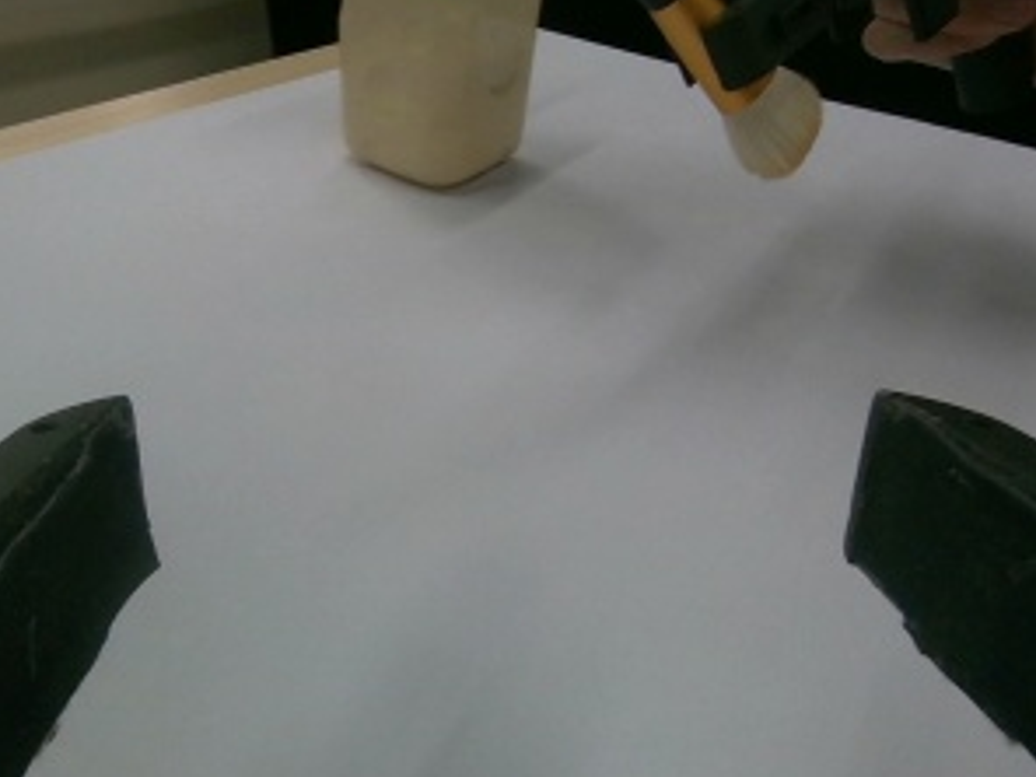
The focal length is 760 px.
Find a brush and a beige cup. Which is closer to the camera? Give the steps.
Brush: at (771, 110), depth ≈ 24.3 cm
Beige cup: at (439, 22), depth ≈ 34.3 cm
Depths: 24.3 < 34.3
Answer: brush
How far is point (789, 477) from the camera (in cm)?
24.7
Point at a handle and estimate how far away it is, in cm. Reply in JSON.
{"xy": [995, 68], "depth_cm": 28.0}
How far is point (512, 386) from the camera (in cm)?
27.7
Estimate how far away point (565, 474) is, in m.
0.244
